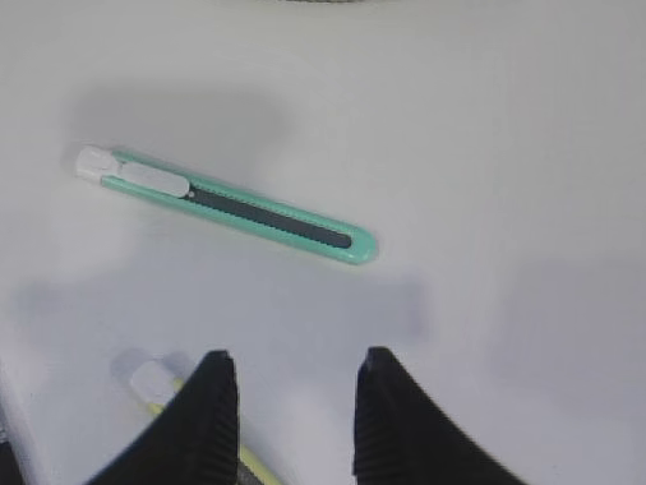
Distance of the spot at 59,139 from the lens (mm)?
270
hey which is further back, the spot at 386,461 or the spot at 123,106
spot at 123,106
I'm trying to tell which is farther from the camera, the spot at 576,79 or the spot at 361,437.
spot at 576,79
Find out if the spot at 247,326 is farther than 140 mm from the camera
(yes/no)
yes
How far is the spot at 271,305 from where the picture was taken (mm)?
256
Calculate the distance from the spot at 247,326 to the spot at 123,106. [mm]
113
